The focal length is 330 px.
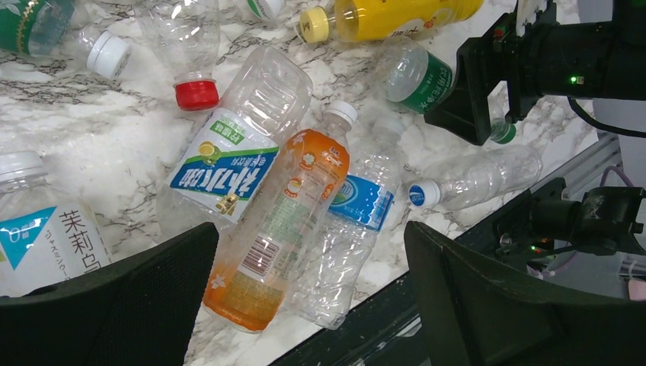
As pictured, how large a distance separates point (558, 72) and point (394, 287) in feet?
0.930

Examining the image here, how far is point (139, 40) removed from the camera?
0.895ft

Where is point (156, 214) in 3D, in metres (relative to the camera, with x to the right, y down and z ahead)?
(-0.134, 0.022, 0.260)

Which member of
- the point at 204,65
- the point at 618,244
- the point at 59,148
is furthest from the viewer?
the point at 618,244

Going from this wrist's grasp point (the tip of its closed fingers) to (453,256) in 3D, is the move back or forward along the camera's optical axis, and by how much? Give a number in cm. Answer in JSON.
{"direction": "back", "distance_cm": 5.0}

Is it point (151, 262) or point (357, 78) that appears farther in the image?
point (357, 78)

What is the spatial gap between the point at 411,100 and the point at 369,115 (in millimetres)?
55

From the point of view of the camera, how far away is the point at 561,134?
0.581 metres

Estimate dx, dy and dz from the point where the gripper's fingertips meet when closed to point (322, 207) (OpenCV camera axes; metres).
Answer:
(0.004, 0.000, 0.147)

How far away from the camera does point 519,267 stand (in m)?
0.525

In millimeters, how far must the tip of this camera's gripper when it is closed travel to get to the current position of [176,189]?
133

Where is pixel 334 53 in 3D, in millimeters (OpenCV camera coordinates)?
(9, -146, 359)

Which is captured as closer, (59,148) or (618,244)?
(59,148)

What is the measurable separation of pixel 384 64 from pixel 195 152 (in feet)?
0.754

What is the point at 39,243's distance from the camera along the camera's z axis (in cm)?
19.9

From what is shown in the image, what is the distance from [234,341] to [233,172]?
0.579ft

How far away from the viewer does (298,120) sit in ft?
0.919

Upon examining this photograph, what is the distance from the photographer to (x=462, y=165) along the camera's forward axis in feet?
1.504

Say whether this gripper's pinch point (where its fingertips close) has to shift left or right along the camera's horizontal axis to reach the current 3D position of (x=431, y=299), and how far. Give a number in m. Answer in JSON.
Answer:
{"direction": "right", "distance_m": 0.044}

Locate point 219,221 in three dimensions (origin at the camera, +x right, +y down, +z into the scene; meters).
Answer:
(-0.081, 0.026, 0.250)

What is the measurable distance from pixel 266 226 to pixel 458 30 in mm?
382

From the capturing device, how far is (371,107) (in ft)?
1.265

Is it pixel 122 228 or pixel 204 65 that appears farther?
pixel 204 65

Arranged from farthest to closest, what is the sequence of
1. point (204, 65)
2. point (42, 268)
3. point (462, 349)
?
1. point (204, 65)
2. point (42, 268)
3. point (462, 349)

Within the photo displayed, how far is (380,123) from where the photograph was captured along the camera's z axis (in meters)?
0.365

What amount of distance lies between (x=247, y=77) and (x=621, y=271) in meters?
0.869

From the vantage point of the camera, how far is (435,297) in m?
0.111
